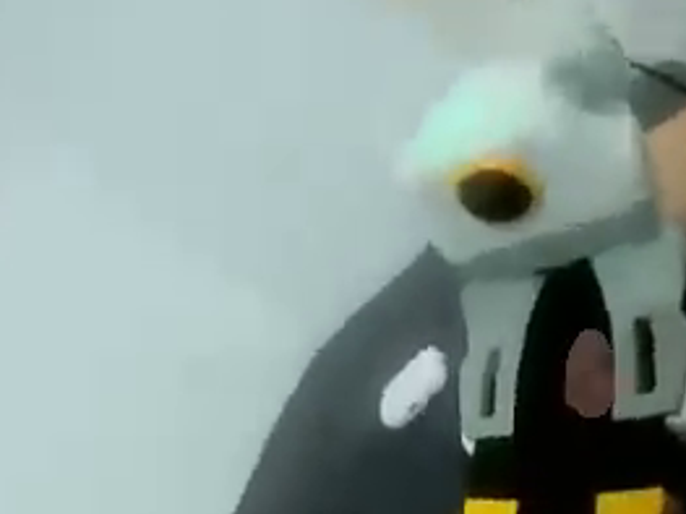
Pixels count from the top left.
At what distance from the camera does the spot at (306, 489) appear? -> About 47 cm
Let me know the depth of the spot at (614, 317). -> About 16 cm
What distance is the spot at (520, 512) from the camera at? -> About 15 cm
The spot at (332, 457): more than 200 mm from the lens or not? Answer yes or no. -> Yes
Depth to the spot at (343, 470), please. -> About 42 cm
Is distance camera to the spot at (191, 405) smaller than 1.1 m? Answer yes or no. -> Yes
